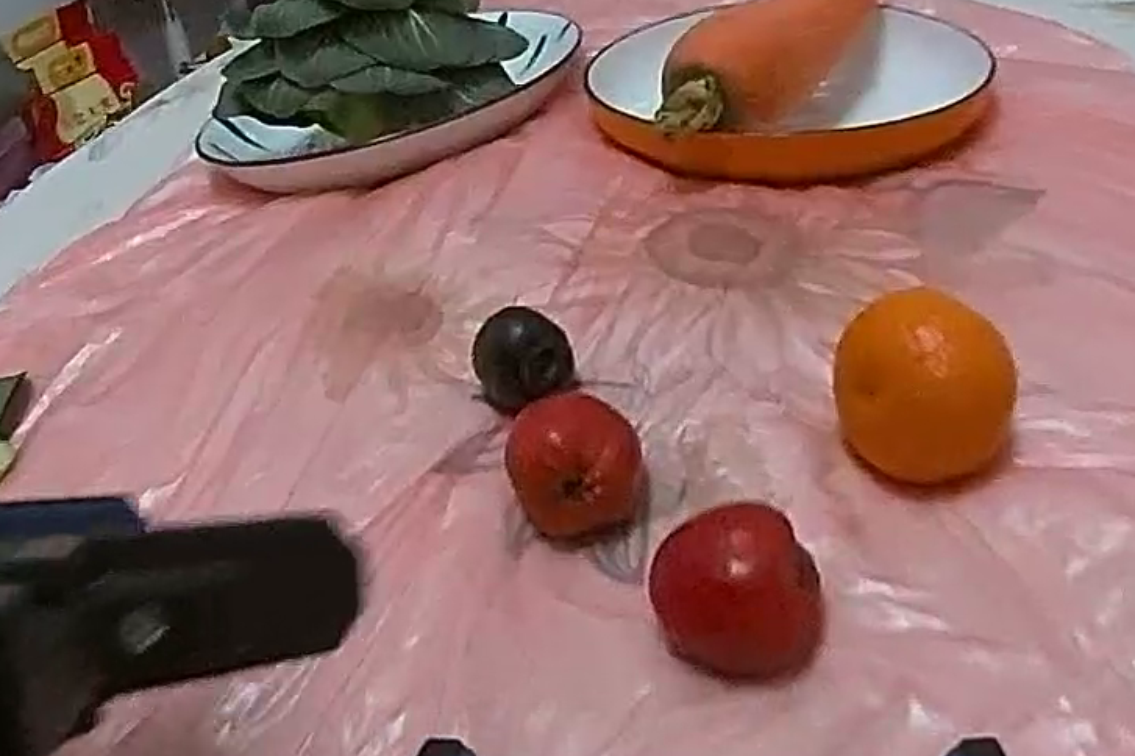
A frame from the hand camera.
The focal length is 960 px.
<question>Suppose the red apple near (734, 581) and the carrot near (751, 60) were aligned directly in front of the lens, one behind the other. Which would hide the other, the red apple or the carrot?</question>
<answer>the red apple</answer>
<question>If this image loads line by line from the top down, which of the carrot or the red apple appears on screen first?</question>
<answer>the carrot</answer>
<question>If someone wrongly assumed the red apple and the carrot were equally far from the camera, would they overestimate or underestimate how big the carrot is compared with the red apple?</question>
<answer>underestimate</answer>
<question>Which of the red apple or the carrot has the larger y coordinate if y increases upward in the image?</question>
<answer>the carrot</answer>
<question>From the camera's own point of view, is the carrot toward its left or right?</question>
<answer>right</answer>
